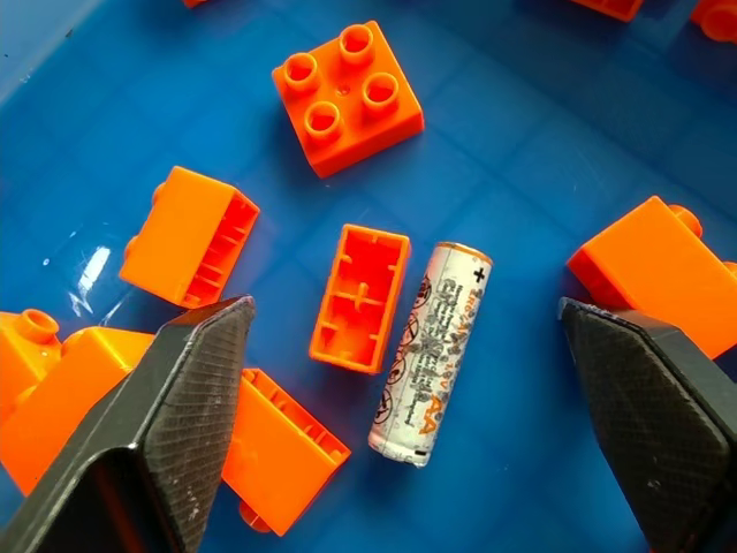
battery visible: yep
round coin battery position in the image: not found
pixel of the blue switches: not in the image
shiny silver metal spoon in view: nope
